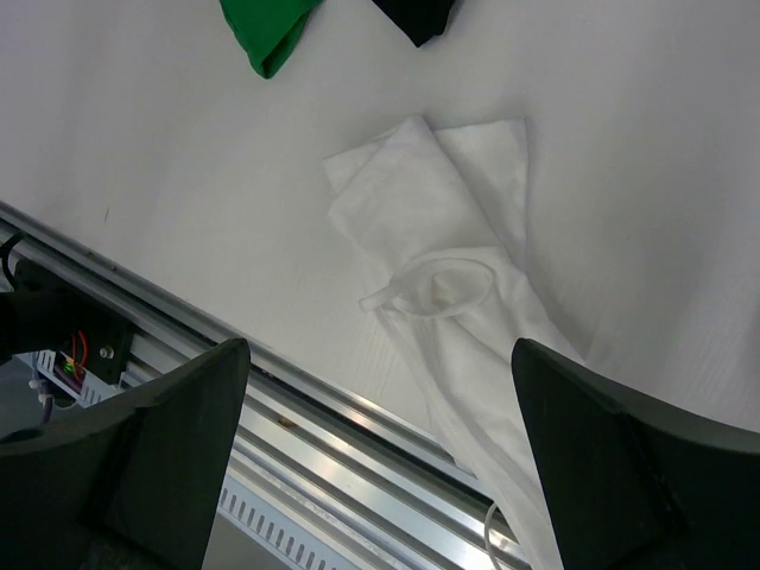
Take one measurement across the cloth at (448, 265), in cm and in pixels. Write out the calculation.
Real span ~ 26.4 cm
Opposite edges: (415, 118), (506, 516)
Span in the image = sqrt((506 - 415)**2 + (516 - 118)**2) = 408 px
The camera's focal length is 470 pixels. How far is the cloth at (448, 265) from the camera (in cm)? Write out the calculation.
Depth = focal length * real span / span in the image = 470 * 26.4 / 408 = 30.4 cm
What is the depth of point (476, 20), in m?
0.31
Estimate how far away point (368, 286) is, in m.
0.35
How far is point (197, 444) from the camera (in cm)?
11.0
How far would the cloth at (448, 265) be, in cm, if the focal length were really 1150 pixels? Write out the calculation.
Depth = focal length * real span / span in the image = 1150 * 26.4 / 408 = 74.4 cm
